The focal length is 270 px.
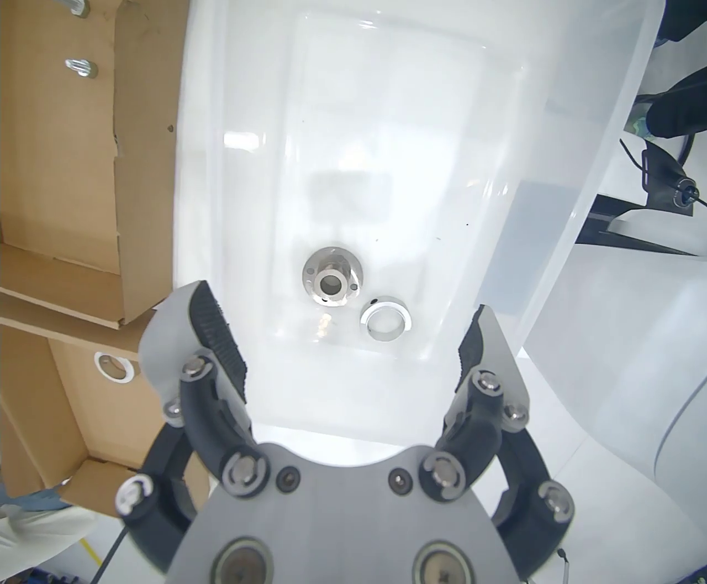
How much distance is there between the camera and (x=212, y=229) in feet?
0.78

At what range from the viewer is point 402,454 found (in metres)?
0.06

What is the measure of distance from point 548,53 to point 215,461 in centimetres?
30.2

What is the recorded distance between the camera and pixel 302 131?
0.671 feet

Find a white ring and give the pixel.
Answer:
(113, 366)

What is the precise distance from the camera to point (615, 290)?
20.9cm

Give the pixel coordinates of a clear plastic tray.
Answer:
(386,138)

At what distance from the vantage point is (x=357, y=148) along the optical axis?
0.21 m

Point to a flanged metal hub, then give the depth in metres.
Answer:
[331,282], 0.231 metres

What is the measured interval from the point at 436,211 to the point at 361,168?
0.236 ft

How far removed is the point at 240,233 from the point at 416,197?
158 mm

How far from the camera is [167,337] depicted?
8.4 cm

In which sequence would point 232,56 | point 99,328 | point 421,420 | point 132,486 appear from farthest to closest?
point 421,420 > point 99,328 > point 232,56 > point 132,486

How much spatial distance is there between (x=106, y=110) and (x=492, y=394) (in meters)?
0.33

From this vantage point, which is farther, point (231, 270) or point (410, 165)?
point (231, 270)

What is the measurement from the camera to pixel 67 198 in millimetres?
229

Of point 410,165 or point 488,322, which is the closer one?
point 488,322

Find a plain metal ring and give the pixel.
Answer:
(384, 317)

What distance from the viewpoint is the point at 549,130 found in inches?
7.55

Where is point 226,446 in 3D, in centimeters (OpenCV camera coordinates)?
(-2.9, 3.7, 6.4)

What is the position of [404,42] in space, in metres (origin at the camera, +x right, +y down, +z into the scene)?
(0.043, -0.181, 0.178)
